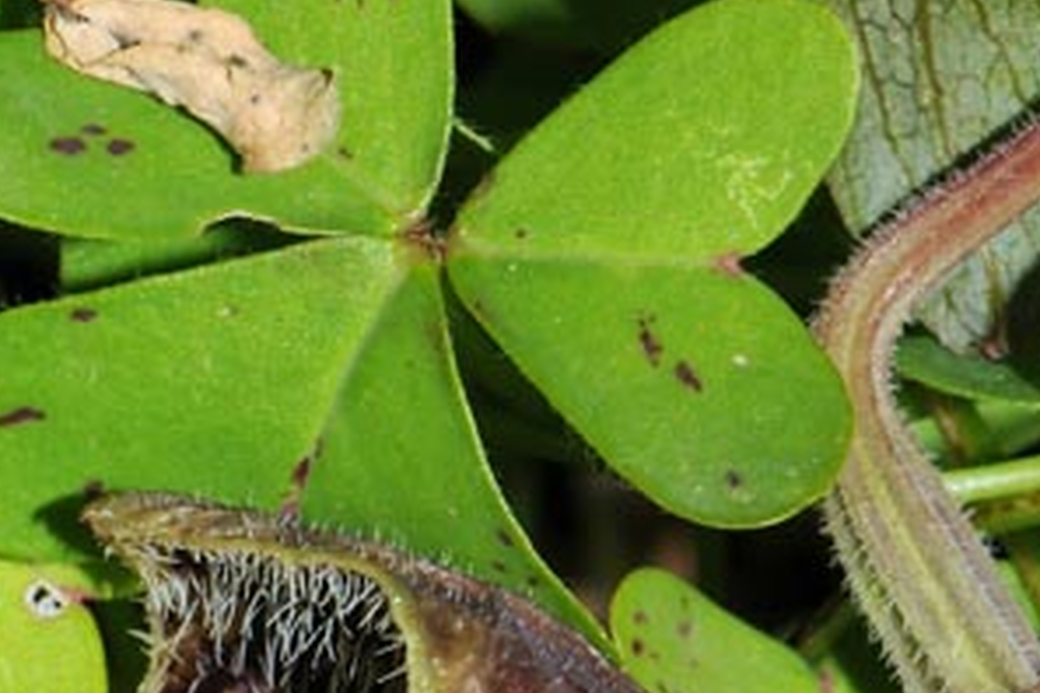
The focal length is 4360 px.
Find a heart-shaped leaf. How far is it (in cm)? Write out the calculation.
Position in the image: (667, 260)
Opposite edges: (667, 498), (688, 15)
Apparent size = √((688 − 667)² + (498 − 15)²) = 483 px
Physical size ≈ 1.9 cm
Depth = focal length × physical size ÷ apparent size = 4360 × 1.9 ÷ 483 = 17.2 cm
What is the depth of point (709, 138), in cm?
17.2
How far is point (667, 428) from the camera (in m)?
0.17
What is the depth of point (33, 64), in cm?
17.0
